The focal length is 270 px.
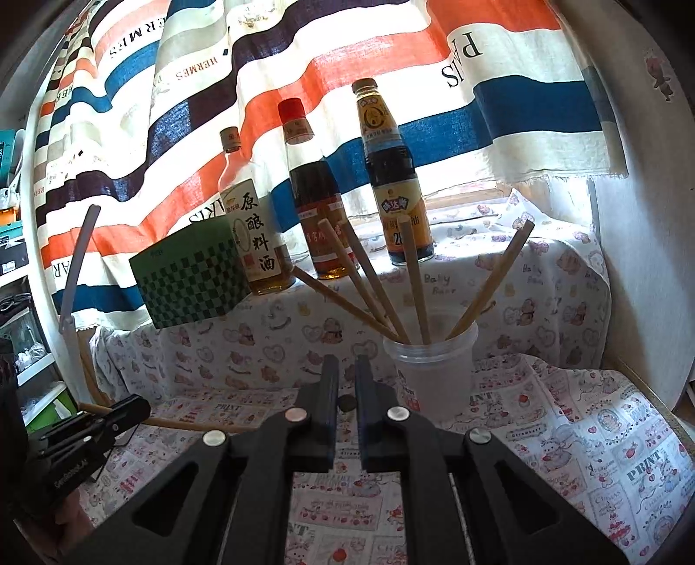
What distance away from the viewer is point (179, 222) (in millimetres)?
425

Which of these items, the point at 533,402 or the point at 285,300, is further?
the point at 285,300

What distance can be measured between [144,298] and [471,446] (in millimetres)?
475

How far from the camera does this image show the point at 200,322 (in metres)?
0.375

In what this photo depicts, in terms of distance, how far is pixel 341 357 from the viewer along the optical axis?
35.7 centimetres

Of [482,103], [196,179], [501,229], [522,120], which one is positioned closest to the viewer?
[522,120]

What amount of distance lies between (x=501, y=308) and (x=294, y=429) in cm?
30.9

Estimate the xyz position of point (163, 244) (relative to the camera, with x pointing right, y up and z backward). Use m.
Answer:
(-0.260, 0.070, -0.310)

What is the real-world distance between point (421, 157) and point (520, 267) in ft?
0.634

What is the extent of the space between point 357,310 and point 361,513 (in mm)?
182

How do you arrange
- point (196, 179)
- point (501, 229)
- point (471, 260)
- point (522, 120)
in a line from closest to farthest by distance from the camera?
point (522, 120)
point (471, 260)
point (501, 229)
point (196, 179)

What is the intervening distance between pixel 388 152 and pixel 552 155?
18.6 cm

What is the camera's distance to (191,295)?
0.334 metres

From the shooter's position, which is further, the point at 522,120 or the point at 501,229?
the point at 501,229

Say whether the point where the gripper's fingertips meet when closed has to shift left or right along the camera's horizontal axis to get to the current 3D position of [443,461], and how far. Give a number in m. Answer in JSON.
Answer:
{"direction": "right", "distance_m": 0.025}

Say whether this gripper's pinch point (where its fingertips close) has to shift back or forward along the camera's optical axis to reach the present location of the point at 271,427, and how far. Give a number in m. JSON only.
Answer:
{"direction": "back", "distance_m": 0.057}

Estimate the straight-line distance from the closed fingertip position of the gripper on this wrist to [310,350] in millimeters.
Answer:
240

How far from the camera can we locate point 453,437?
7.0cm

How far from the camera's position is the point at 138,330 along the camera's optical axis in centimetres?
42.2

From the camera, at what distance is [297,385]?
0.386 metres

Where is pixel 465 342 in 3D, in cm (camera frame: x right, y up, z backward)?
(10.7, -4.4, -21.8)

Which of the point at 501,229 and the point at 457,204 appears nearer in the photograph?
the point at 501,229

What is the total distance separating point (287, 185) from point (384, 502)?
0.389 meters

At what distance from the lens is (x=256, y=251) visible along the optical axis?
353mm

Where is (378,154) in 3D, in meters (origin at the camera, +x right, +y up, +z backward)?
(0.039, 0.162, -0.279)

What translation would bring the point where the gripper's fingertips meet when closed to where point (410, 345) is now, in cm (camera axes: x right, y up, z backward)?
(5.6, -0.9, -9.7)

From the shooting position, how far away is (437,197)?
1.381 ft
